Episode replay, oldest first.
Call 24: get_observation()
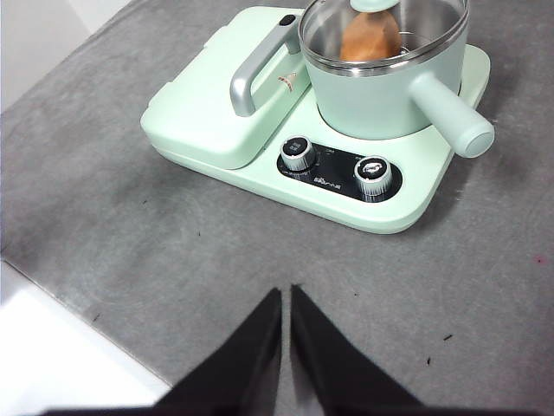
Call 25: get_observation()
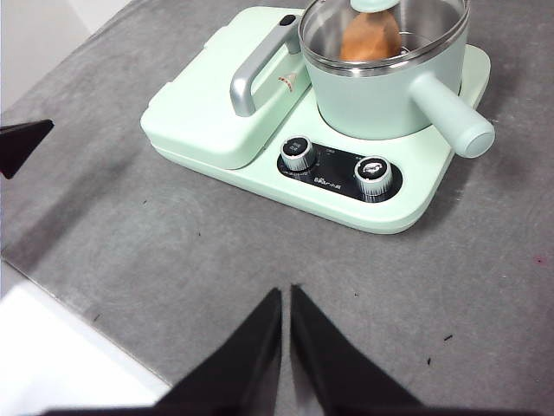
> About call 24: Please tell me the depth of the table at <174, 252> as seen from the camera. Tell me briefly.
45.9 centimeters from the camera.
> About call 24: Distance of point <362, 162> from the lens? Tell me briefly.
About 36.4 centimeters.
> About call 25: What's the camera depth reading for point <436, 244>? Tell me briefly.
Around 37.7 centimeters.
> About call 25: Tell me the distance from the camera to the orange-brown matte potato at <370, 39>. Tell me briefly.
36.4 centimeters or so.
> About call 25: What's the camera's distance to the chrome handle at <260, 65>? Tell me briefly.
The chrome handle at <260, 65> sits about 41.3 centimeters away.
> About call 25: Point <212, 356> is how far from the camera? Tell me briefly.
Close to 8.2 centimeters.
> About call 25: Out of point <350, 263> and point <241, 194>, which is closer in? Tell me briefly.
Point <350, 263>, by the look of it.
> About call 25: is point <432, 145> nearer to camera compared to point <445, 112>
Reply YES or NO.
NO
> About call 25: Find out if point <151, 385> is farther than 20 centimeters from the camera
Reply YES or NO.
YES
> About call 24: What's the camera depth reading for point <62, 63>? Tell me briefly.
Point <62, 63> sits about 83.4 centimeters away.
